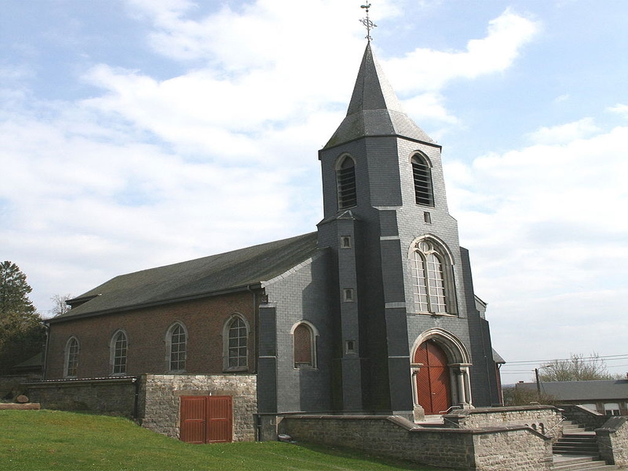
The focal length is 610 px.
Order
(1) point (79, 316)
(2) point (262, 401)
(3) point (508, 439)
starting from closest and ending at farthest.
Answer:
(3) point (508, 439) < (2) point (262, 401) < (1) point (79, 316)

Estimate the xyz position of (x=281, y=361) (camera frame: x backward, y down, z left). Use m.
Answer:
(-22.27, 4.59, 1.20)

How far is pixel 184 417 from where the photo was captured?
19.2 meters

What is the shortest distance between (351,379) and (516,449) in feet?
22.3

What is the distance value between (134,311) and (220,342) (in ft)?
22.6

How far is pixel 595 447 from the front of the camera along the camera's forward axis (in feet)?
71.8

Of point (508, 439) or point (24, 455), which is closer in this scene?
point (24, 455)

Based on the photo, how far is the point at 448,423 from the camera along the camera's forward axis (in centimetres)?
1948

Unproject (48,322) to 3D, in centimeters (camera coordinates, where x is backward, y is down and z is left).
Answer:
(-3481, 498, 1512)

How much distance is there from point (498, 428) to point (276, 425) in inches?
301

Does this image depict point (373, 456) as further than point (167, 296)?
No

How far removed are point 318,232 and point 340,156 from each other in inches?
143

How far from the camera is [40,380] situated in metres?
34.2

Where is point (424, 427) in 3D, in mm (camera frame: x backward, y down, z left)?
(-18312, 5765, -3301)

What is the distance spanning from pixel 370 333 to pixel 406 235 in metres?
4.25

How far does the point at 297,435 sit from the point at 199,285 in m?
9.85

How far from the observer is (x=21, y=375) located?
36.0m

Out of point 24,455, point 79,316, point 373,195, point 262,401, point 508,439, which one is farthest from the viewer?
point 79,316

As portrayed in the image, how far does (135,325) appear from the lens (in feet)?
96.9

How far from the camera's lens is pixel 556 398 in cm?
5750

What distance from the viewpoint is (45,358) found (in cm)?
3438

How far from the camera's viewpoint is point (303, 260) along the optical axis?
25.2 meters
